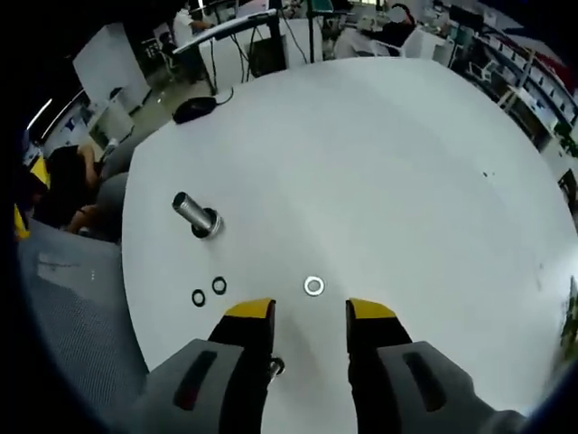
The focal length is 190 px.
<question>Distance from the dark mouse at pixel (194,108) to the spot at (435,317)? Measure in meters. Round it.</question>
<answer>Just about 0.52 m.</answer>
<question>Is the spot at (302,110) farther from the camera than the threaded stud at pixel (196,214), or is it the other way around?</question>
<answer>It's the spot at (302,110).</answer>
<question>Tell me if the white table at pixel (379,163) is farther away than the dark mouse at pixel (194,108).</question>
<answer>No.</answer>
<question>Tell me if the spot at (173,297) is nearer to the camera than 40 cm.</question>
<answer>Yes.</answer>
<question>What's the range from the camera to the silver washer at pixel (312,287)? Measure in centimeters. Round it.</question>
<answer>Its depth is about 17 cm.</answer>
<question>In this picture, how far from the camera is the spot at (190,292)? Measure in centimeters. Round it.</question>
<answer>17 cm from the camera.</answer>
